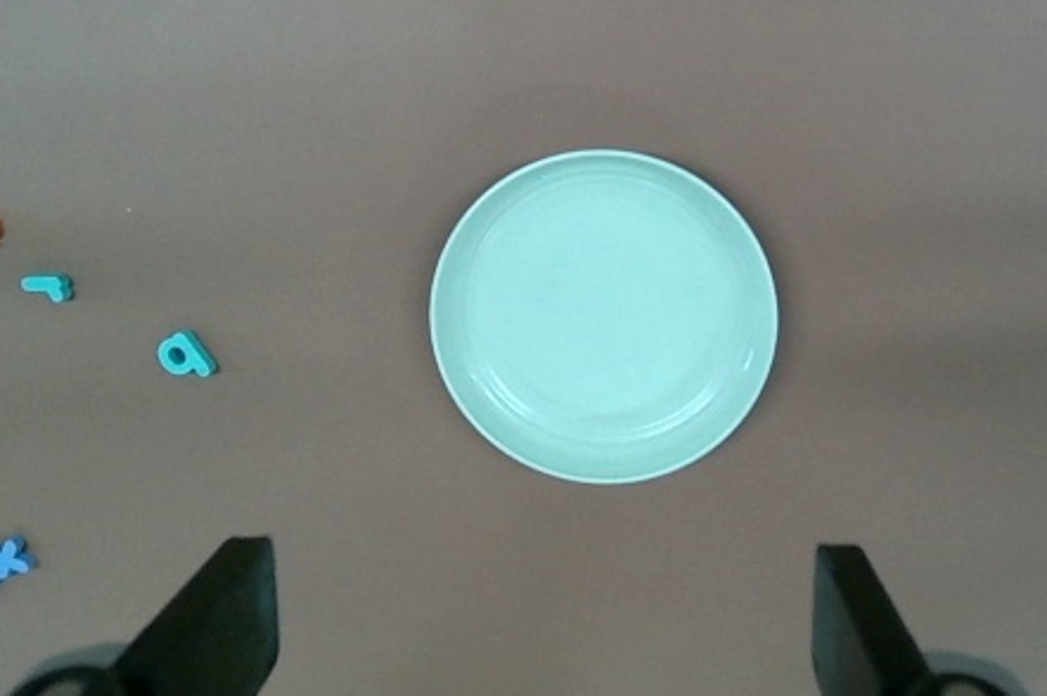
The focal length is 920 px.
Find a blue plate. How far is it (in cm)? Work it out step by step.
Location: (600, 297)
Endpoints: (432, 316), (775, 316)
Span in the image = 775 - 432 = 343 px
True span ≈ 19.6 cm
Depth = focal length · true span / span in the image = 920 · 19.6 / 343 = 52.6 cm
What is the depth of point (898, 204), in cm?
52.2
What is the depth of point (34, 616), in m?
0.61
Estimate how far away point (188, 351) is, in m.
0.56
